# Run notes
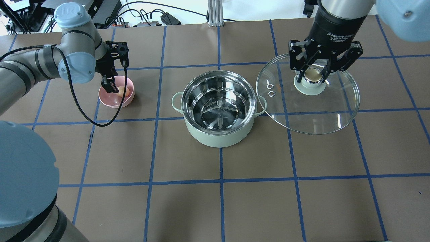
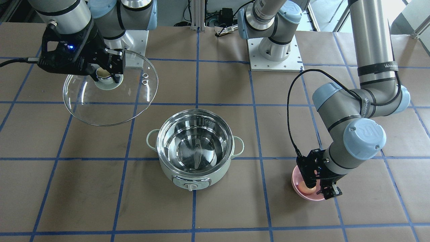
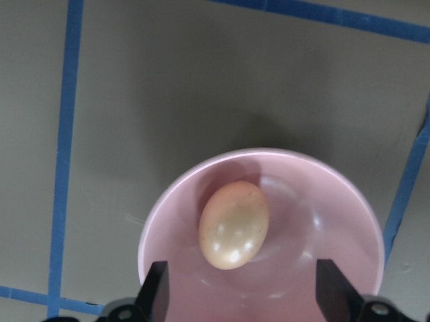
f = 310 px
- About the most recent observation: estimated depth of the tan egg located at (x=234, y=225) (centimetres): 19
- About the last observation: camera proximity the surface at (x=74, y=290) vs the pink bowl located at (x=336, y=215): pink bowl located at (x=336, y=215)
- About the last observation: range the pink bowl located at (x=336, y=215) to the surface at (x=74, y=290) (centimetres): 20
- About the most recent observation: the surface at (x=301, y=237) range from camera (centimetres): 21
